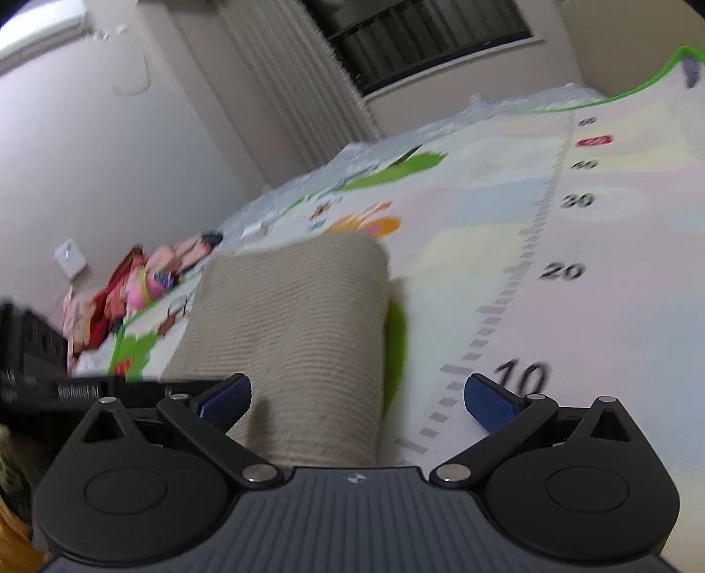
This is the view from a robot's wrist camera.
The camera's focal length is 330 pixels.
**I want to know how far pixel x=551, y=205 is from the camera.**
The camera is 0.25 m from pixel x=551, y=205.

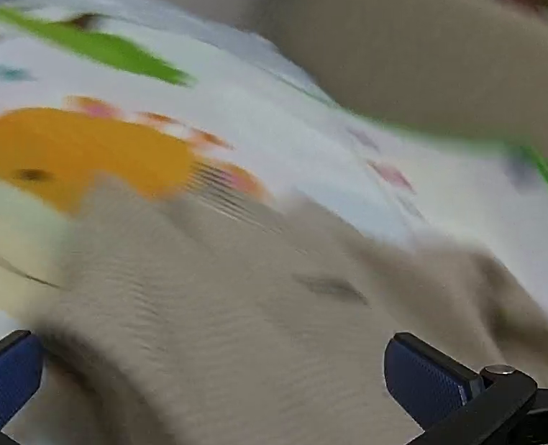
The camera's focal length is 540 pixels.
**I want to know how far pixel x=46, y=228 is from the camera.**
The camera is 0.25 m from pixel x=46, y=228.

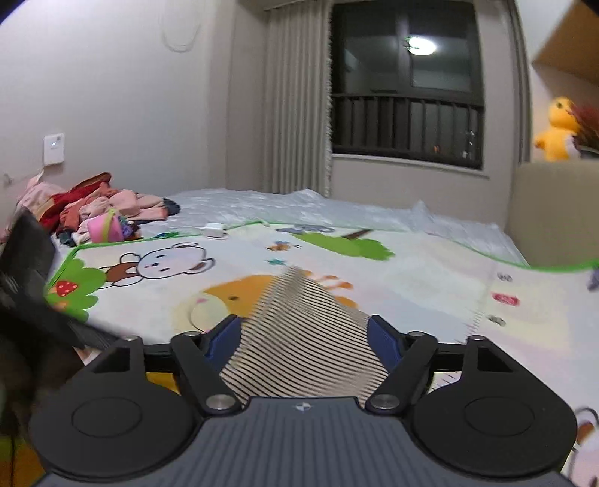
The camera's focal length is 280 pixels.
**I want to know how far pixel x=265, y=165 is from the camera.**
The camera is 2.42 m from pixel x=265, y=165.

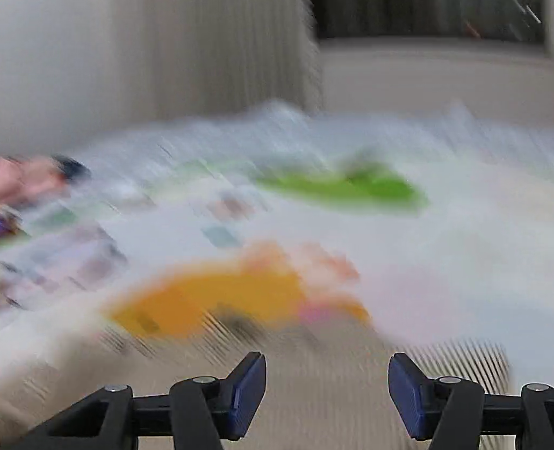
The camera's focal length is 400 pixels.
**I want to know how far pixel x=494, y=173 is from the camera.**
The camera is 0.56 m from pixel x=494, y=173.

